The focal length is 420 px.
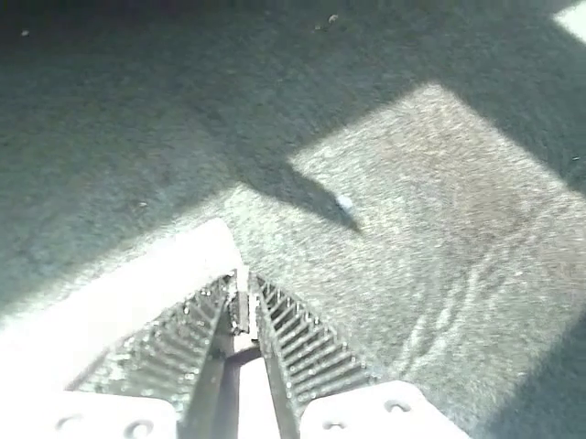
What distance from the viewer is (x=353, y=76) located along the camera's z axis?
21.4 cm

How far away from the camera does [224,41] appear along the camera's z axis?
0.679 ft

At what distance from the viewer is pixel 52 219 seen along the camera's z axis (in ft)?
0.488

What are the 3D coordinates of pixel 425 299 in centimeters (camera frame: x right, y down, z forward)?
(5.6, 3.4, 16.4)

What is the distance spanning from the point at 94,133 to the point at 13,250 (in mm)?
55

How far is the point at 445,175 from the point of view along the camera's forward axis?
19.7 cm

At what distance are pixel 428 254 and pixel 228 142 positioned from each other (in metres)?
0.098

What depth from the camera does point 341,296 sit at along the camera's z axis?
15.8 centimetres

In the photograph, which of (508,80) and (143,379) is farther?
(508,80)

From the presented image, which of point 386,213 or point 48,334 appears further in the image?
point 386,213

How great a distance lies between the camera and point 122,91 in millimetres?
181

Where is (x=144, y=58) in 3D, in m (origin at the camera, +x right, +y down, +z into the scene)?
(-0.064, -0.071, 0.192)

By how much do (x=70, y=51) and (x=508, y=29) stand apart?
25.0 centimetres

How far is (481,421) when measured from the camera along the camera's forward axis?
0.148 m

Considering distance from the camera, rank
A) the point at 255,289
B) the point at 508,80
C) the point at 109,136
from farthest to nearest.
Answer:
the point at 508,80
the point at 109,136
the point at 255,289

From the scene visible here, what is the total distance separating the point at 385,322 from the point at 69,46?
0.179 metres

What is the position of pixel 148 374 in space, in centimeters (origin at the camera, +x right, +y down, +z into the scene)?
(-2.7, 3.2, 8.3)

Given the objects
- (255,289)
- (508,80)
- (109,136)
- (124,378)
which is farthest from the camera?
(508,80)

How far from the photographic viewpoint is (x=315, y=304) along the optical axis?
0.503ft

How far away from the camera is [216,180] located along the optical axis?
17.0 cm

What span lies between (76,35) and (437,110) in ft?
0.582

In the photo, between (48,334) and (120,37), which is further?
(120,37)

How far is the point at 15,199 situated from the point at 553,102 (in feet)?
0.887
